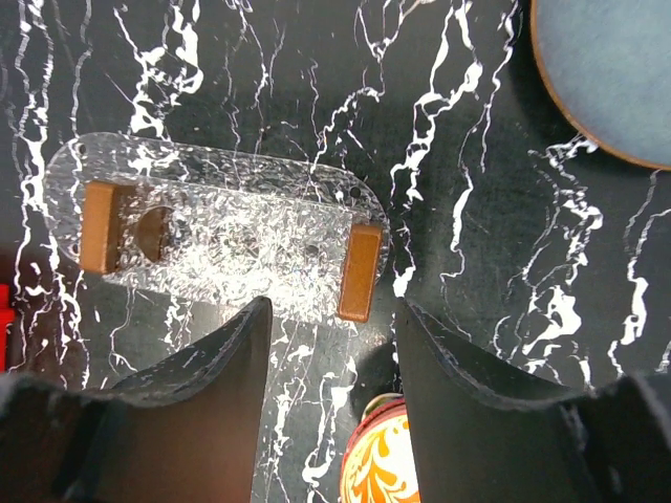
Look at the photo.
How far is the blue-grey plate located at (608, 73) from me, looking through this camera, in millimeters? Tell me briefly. In camera coordinates, the blue-grey plate located at (608, 73) has a depth of 283mm.
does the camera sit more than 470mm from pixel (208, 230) No.
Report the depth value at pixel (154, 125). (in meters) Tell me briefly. The z-distance from the camera to pixel (154, 125) is 0.332m.
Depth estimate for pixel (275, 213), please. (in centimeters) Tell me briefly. Pixel (275, 213) has a depth from the camera of 25.8cm.
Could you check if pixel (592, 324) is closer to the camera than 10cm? No.
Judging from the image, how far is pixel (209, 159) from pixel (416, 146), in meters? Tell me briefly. The real-world distance between pixel (209, 159) and pixel (416, 146) is approximately 0.164m.
